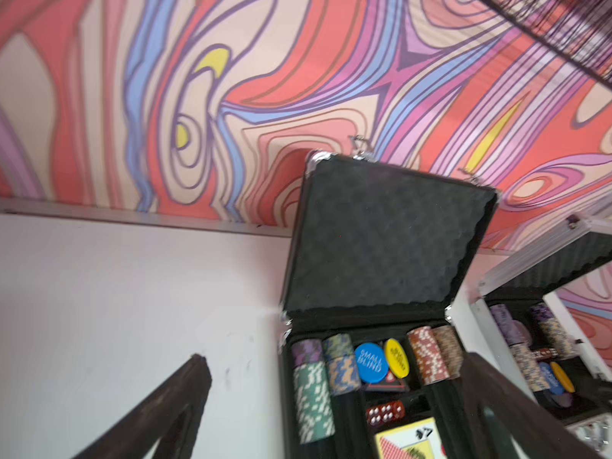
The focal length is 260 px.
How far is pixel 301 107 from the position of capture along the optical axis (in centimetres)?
34.6

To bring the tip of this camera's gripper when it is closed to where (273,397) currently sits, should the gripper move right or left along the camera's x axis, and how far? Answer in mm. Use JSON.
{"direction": "left", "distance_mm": 47}

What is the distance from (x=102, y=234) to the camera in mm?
382

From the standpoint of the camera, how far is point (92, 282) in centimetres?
34.4

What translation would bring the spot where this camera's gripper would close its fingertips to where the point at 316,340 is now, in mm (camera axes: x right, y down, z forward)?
(5, 82, 231)

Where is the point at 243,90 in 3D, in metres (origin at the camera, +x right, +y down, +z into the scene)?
(-0.075, -0.161, 0.323)

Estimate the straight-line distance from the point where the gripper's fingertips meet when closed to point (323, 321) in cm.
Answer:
26.2

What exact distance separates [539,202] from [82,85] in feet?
2.743

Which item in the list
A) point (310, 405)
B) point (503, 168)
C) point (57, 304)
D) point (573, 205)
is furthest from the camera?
point (573, 205)

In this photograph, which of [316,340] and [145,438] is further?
[316,340]

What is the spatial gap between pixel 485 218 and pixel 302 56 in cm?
33.4

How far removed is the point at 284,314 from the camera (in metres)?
0.336

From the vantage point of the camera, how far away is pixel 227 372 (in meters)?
0.323

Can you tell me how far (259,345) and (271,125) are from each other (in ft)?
0.921

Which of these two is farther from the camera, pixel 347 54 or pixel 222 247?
pixel 222 247

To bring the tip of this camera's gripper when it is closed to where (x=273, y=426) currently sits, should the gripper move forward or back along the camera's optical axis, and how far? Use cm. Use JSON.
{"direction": "forward", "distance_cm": 20.7}

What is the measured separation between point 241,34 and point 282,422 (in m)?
0.410

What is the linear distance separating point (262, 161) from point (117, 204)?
0.233m

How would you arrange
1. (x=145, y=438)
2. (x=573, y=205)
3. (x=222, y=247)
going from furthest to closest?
(x=573, y=205), (x=222, y=247), (x=145, y=438)

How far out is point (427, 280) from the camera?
1.311 feet

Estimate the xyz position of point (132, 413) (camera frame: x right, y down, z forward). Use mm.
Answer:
(-47, 47, 76)

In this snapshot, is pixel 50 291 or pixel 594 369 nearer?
pixel 50 291

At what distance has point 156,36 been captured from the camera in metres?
0.277

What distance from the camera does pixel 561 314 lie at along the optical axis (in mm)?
572

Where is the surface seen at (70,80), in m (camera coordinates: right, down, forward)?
(-0.252, -0.151, 0.301)

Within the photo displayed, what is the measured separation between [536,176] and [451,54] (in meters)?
0.359

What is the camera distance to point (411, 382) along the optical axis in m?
0.364
